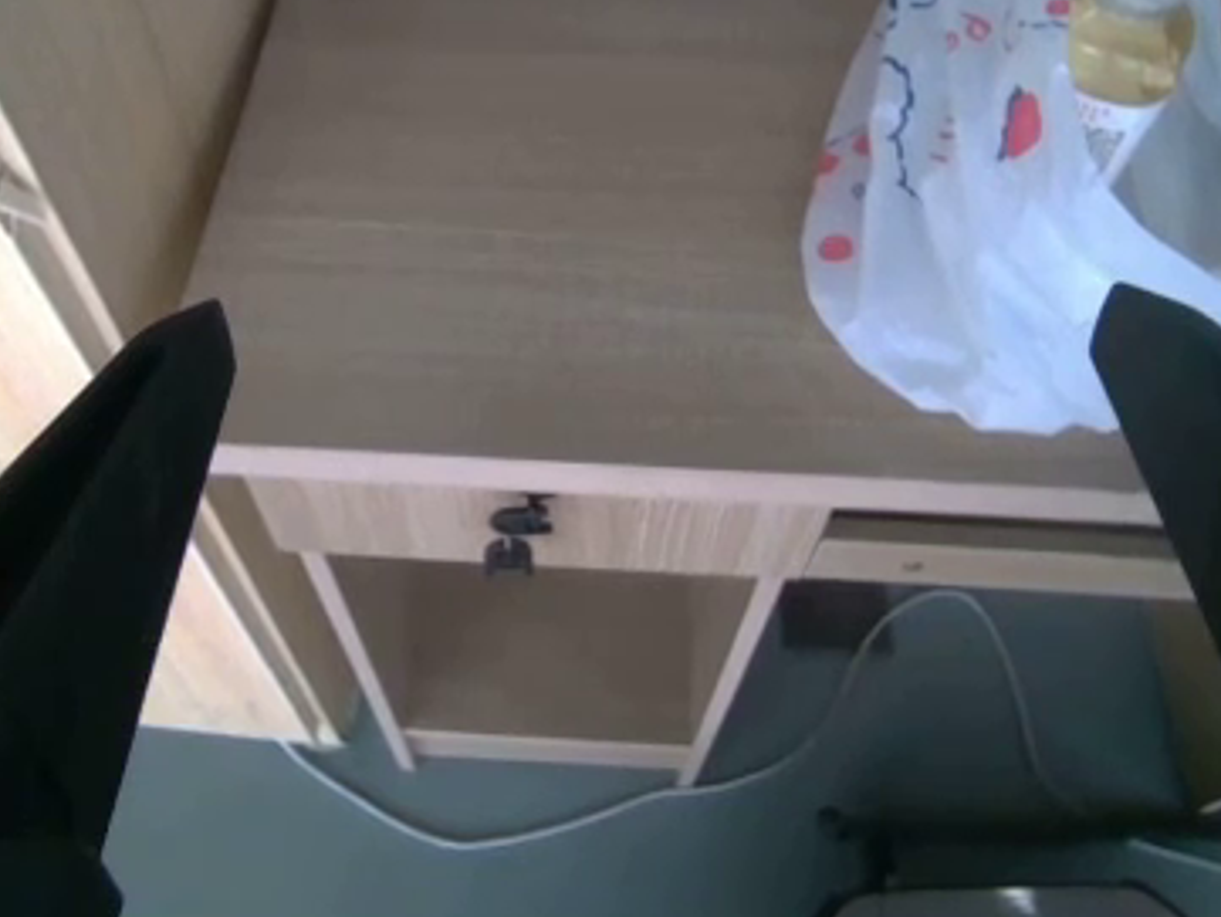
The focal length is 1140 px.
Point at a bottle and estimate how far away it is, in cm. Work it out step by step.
Location: (1131, 32)
Endpoints: (1069, 32), (1185, 56)
Size in the image = √((1185 - 1069)² + (56 - 32)²) = 118 px
True size ≈ 4.4 cm
Depth = focal length × true size / size in the image = 1140 × 4.4 / 118 = 42.5 cm
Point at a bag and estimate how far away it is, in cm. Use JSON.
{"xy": [972, 235], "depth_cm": 44.1}
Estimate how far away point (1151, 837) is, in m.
1.039
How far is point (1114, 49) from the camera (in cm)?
41.9
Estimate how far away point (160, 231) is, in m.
0.542
